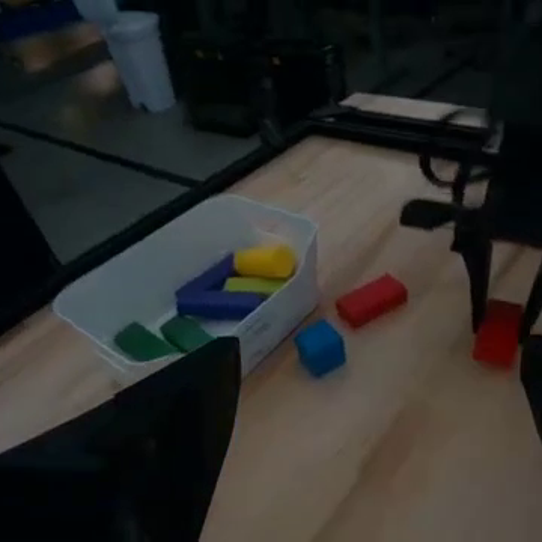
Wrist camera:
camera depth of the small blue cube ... 15.2 inches
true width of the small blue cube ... 1.6 inches
